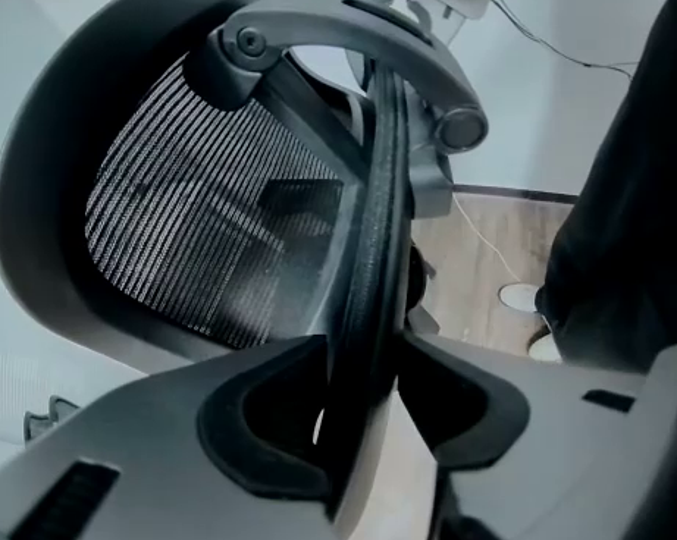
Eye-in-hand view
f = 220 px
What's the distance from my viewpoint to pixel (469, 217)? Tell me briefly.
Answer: Roughly 103.2 cm.
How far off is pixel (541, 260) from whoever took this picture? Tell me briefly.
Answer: Close to 81.4 cm.
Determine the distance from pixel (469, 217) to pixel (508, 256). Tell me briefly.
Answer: Just about 28.9 cm.
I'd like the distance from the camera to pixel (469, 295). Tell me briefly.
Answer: Approximately 94.4 cm.
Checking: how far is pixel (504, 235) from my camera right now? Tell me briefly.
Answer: 92.7 cm or so.
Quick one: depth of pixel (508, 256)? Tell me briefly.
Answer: About 89.6 cm from the camera.
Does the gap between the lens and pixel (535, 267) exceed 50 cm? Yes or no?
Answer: Yes
